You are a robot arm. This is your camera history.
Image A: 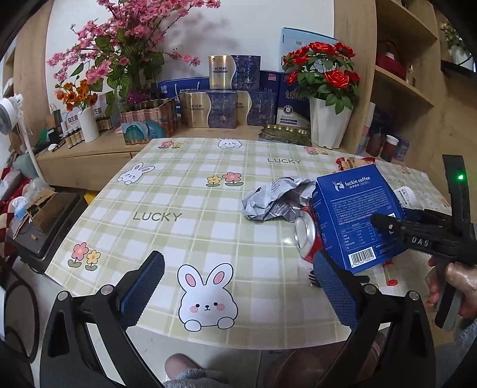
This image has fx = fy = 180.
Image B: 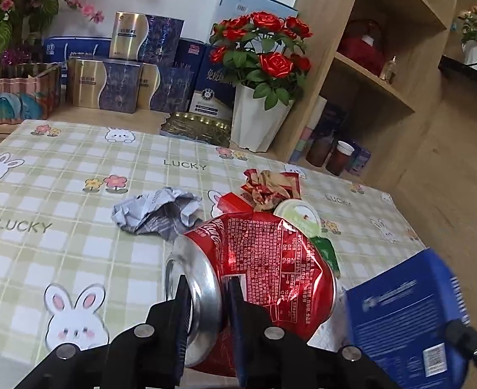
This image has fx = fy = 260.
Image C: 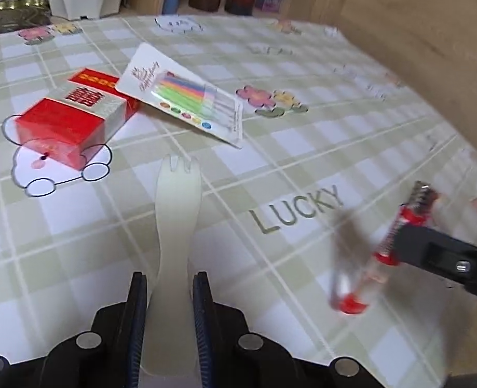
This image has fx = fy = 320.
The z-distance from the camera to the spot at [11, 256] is 13.5 cm.
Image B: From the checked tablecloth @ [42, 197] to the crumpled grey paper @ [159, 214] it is 20.1 cm.
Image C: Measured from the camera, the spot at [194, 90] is 25.1 cm away.
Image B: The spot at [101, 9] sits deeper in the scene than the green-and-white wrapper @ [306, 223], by 28.3 cm.
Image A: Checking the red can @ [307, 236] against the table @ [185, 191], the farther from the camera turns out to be the table.
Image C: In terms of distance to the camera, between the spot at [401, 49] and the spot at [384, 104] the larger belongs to the spot at [401, 49].
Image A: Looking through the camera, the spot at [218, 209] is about 32.1 cm away.
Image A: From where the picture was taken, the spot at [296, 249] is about 25.7 cm away.
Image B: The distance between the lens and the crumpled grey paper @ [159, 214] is 33.7 cm.
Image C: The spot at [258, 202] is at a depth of 22.1 cm.
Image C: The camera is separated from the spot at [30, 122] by 17.3 cm.
